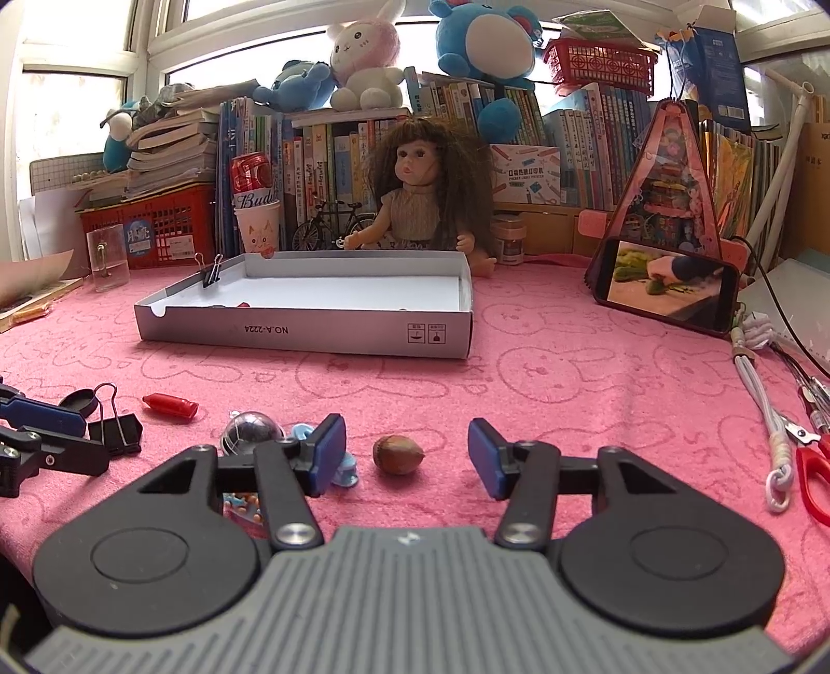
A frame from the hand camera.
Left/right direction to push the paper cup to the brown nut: right.
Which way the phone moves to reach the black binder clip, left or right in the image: left.
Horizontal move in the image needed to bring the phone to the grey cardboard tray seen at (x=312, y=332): left.
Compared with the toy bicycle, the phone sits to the right in the photo.
